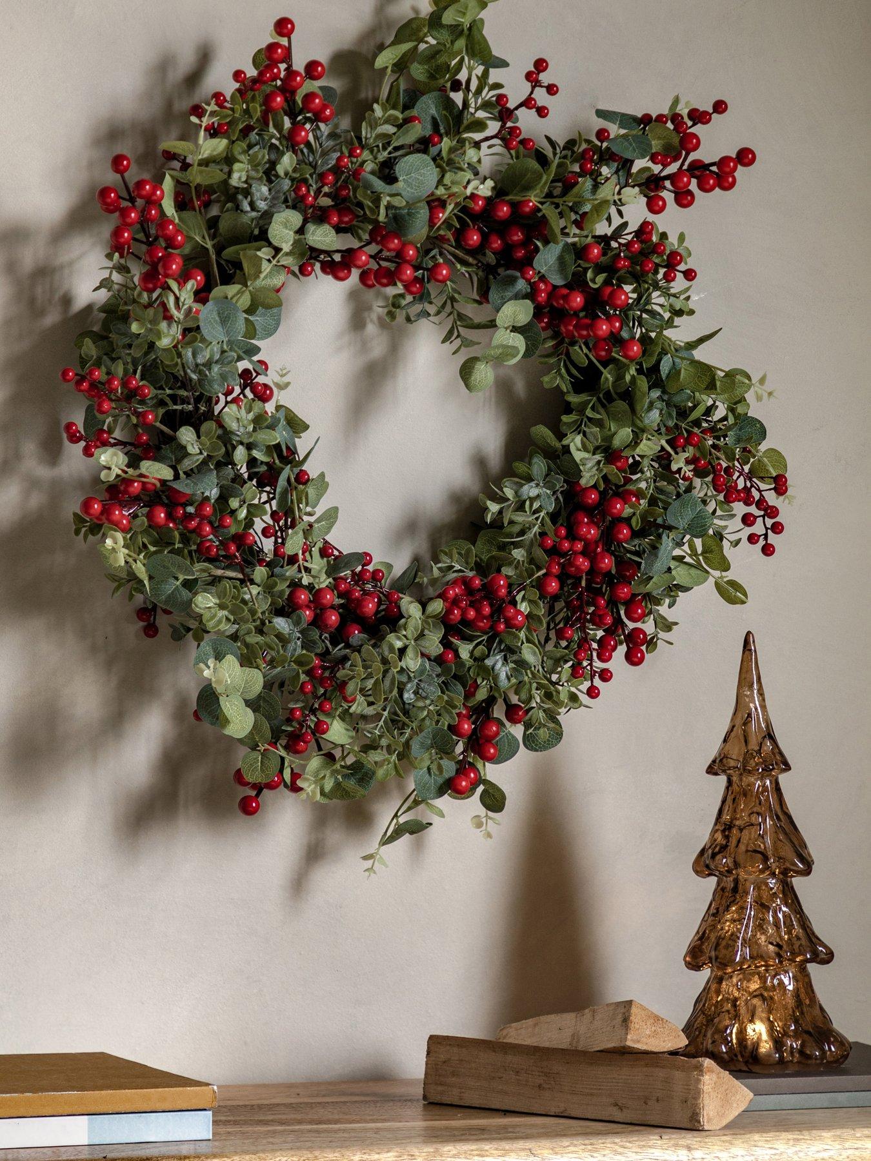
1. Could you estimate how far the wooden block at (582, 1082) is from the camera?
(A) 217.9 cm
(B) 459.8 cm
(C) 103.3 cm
(C) 103.3 cm
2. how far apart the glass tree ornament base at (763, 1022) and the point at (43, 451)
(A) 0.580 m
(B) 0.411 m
(A) 0.580 m
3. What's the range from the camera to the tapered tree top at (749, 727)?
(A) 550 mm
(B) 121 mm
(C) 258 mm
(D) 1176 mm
(D) 1176 mm
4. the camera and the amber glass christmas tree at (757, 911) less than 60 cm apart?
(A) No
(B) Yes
(A) No
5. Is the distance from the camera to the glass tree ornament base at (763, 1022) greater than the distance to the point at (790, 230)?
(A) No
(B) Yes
(A) No
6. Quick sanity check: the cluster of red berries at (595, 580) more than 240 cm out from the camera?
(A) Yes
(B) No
(B) No
